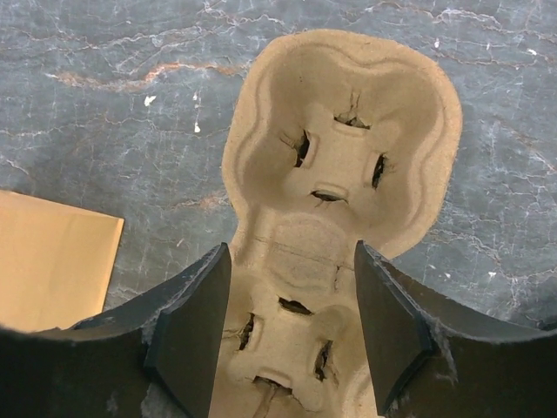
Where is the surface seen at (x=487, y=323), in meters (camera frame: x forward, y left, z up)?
(0.073, -0.042, -0.023)

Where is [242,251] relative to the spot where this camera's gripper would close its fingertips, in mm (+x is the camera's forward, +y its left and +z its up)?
(33, 23, -3)

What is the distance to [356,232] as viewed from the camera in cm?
17.8

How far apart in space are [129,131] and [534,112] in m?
0.287

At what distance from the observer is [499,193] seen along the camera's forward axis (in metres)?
0.232

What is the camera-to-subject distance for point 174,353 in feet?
0.273

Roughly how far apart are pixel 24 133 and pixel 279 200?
0.819ft

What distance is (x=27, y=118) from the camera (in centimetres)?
32.1

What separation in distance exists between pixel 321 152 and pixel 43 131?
0.241 metres

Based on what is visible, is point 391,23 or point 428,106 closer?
point 428,106

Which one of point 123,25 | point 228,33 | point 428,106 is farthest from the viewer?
point 123,25

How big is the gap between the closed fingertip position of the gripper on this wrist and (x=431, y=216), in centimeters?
6.6

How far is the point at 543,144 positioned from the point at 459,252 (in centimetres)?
8.6

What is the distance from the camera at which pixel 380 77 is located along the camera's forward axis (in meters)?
0.179

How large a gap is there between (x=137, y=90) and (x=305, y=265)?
213 millimetres

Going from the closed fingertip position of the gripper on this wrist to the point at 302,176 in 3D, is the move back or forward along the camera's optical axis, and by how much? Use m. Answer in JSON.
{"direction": "forward", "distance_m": 0.070}

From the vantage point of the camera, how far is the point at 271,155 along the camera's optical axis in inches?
7.83

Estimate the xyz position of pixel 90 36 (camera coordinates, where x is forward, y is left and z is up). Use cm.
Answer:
(31.5, 15.4, 14.2)

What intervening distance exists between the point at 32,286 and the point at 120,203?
0.088 metres

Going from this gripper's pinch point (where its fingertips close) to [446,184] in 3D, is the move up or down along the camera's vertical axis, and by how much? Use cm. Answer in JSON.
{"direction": "up", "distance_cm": 2.9}

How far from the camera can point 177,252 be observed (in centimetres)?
27.8

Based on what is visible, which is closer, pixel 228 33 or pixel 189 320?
pixel 189 320

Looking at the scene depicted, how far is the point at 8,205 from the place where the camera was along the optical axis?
20.7 centimetres

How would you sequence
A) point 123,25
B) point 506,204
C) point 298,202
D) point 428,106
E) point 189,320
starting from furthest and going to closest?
point 123,25
point 506,204
point 298,202
point 428,106
point 189,320

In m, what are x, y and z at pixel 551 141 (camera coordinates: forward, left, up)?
(0.228, -0.172, 0.043)

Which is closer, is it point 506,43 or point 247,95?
point 247,95

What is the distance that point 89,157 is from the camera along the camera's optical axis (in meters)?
0.304
